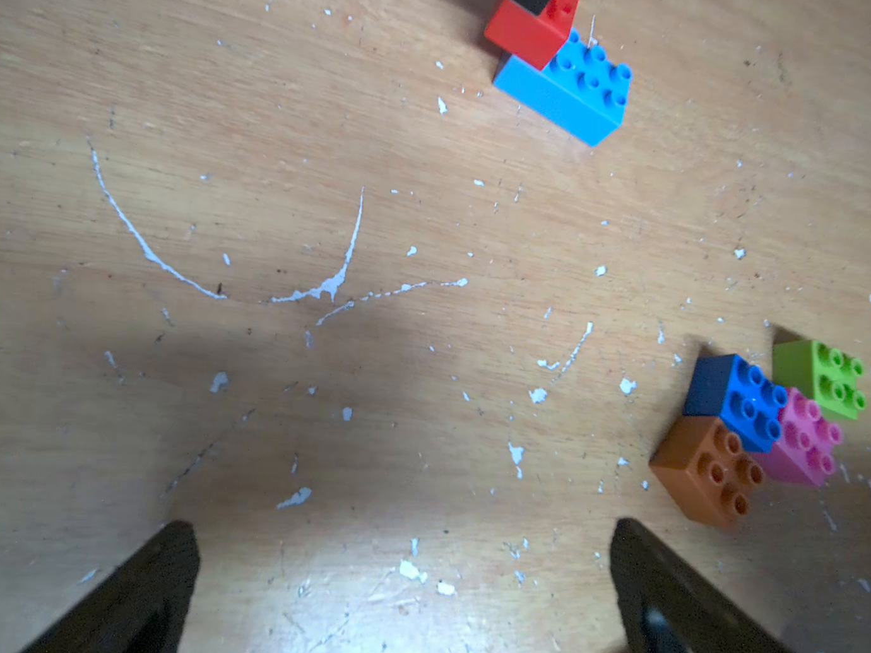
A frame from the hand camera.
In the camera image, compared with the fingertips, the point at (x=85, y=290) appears higher.
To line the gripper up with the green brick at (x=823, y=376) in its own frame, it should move 0.221 m to the right and 0.043 m down.
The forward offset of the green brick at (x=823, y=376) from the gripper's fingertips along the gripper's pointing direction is 0.115 m.
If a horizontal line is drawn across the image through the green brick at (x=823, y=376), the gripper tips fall below it.
